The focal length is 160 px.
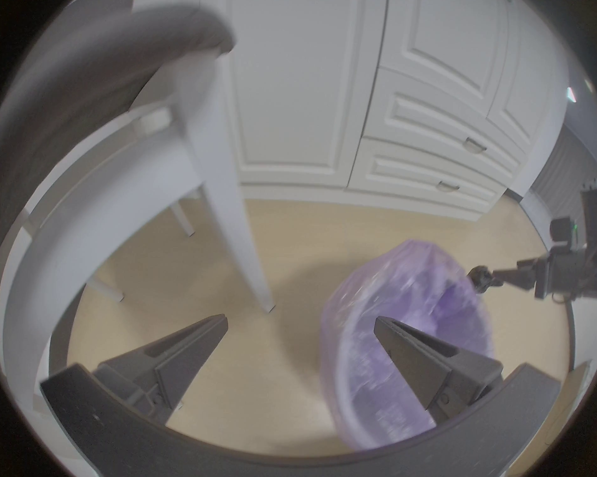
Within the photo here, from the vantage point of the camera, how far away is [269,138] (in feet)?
1.338

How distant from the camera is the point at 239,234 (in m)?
0.144

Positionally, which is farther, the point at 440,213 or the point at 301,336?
the point at 440,213

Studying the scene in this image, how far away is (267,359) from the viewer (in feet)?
0.988

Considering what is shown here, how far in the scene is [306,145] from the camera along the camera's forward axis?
16.56 inches

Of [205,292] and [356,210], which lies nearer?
[205,292]

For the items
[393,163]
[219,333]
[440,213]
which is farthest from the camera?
[440,213]

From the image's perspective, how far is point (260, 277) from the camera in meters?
0.226

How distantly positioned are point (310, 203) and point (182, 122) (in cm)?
55.1

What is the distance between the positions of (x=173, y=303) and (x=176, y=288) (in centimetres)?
4.5

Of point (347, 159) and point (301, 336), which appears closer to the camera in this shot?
point (301, 336)

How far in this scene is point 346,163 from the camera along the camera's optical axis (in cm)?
45.8

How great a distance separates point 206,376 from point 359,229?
594mm

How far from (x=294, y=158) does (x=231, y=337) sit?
50.6cm

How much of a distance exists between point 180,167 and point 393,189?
2.003ft

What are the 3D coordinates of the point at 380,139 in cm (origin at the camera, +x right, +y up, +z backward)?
(22.7, 27.7, -38.2)

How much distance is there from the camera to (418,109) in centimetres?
29.2

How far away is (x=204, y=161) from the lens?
0.084 meters

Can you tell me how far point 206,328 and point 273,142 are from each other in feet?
1.542

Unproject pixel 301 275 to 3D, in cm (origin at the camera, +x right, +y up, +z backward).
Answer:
(0.9, -9.9, -43.0)

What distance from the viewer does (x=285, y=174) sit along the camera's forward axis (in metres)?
0.500

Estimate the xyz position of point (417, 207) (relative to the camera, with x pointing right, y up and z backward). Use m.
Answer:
(0.495, 0.129, -0.579)

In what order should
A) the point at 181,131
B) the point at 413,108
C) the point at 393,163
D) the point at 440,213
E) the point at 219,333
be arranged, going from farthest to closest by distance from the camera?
the point at 440,213 → the point at 393,163 → the point at 413,108 → the point at 219,333 → the point at 181,131
